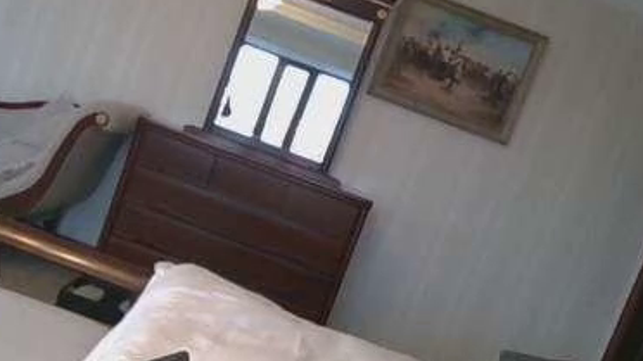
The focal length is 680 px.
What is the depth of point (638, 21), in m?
3.604
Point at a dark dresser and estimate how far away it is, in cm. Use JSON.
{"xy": [235, 218], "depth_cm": 322.3}
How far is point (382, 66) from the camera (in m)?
3.610
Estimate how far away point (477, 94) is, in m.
3.631
